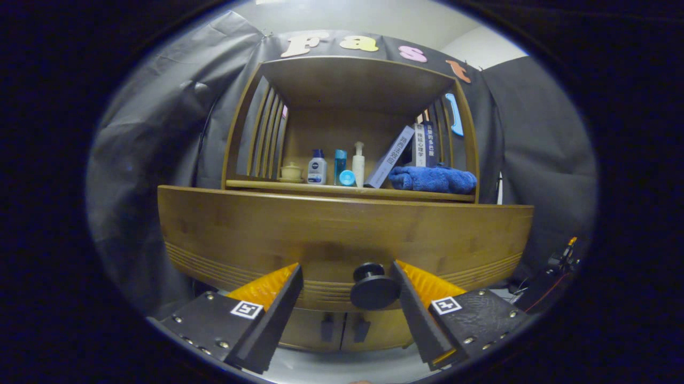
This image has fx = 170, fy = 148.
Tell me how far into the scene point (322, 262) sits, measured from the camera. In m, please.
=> 0.147
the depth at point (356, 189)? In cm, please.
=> 31.7
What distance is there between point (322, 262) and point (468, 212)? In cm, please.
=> 15.7
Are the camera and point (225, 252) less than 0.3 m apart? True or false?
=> True.
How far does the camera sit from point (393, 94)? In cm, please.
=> 47.5
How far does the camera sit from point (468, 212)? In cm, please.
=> 15.0
